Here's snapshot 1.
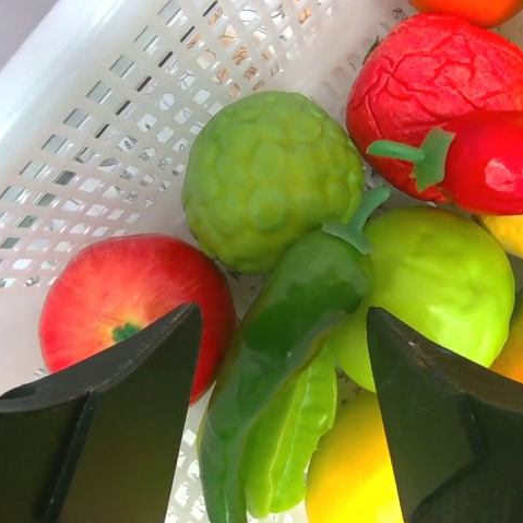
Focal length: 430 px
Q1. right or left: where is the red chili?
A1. right

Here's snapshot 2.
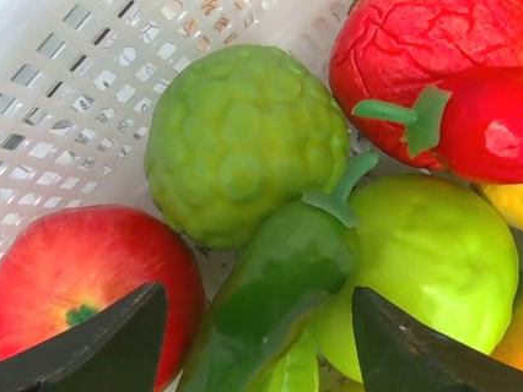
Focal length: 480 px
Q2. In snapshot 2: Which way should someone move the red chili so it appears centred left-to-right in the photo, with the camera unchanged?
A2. left

